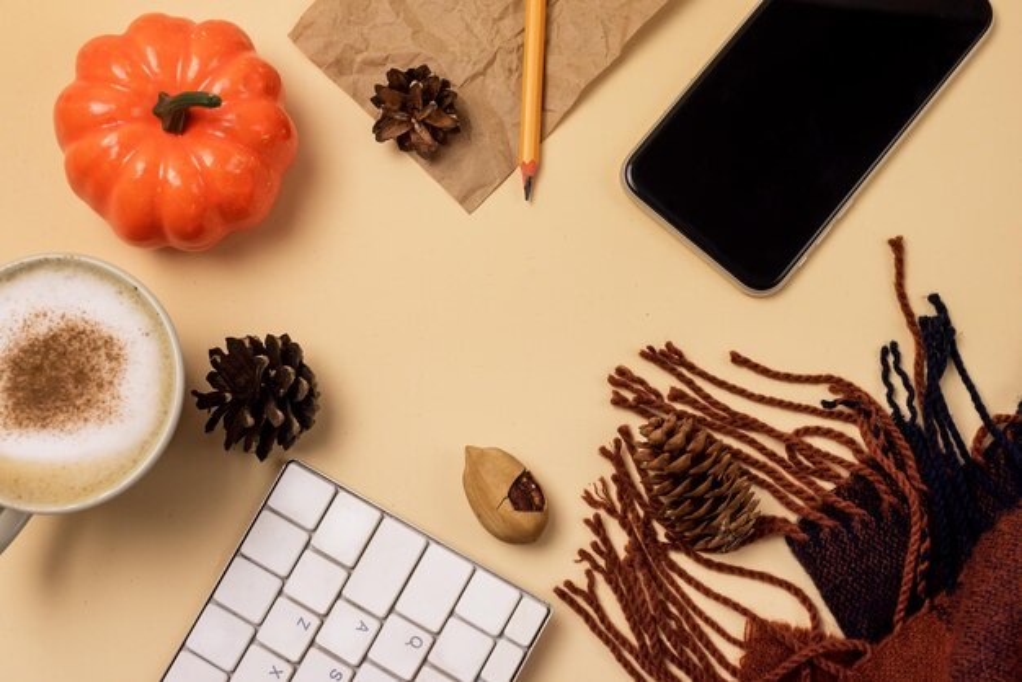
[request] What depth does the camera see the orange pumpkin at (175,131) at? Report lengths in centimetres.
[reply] about 56.2 centimetres
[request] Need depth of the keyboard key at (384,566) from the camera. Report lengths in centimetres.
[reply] about 58.0 centimetres
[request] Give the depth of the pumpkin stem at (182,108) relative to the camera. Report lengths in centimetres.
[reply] about 55.6 centimetres
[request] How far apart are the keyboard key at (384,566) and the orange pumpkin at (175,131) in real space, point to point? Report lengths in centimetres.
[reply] about 16.2 centimetres
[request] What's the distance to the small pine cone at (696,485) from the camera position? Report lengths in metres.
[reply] about 0.582 metres
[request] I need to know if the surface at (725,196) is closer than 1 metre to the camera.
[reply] yes
